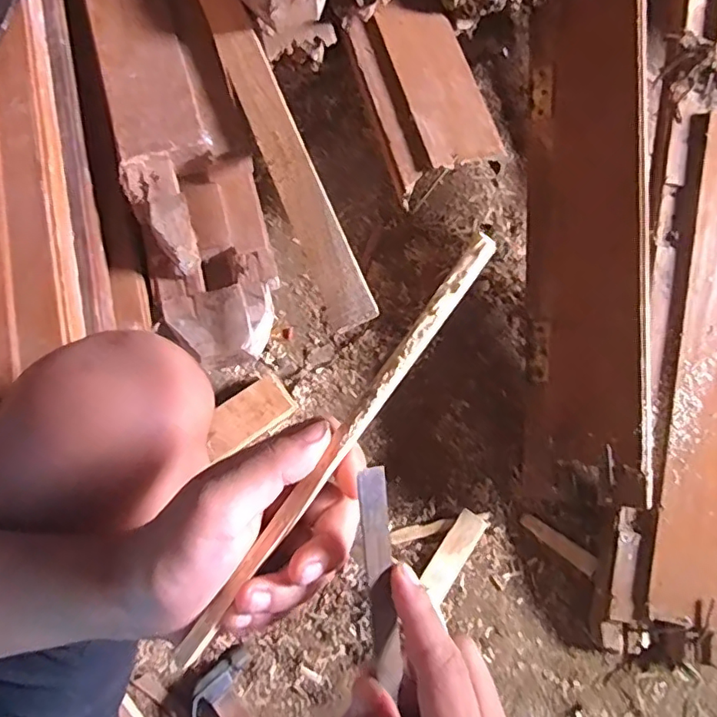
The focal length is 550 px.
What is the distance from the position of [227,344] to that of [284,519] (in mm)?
349

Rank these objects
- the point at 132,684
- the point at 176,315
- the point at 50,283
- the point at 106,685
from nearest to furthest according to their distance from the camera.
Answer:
the point at 106,685, the point at 50,283, the point at 176,315, the point at 132,684

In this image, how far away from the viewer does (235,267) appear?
0.61m

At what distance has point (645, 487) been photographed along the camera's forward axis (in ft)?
1.98

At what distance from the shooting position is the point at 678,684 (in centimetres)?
67.4

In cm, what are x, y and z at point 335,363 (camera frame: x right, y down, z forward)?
(-3.2, 0.7, 78.0)

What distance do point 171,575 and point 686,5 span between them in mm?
841

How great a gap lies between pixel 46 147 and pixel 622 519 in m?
0.74

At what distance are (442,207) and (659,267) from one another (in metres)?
0.34

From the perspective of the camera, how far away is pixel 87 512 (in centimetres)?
27.3

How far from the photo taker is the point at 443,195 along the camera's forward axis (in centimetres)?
89.3

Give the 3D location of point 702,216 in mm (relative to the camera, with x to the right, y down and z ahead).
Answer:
(412, -170, 666)

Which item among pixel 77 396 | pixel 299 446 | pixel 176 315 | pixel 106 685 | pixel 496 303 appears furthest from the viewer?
pixel 496 303

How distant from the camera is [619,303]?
0.65 metres

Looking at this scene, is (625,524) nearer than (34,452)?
No

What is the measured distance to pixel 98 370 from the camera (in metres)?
0.29

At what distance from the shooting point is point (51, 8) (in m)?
0.64

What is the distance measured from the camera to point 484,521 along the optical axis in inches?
28.28

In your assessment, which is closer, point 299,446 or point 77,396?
point 299,446

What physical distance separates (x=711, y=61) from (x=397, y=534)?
0.70 m

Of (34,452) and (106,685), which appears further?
(106,685)

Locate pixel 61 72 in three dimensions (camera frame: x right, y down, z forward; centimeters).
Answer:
(-32.6, -31.4, 60.6)

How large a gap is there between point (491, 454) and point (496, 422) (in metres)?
0.05
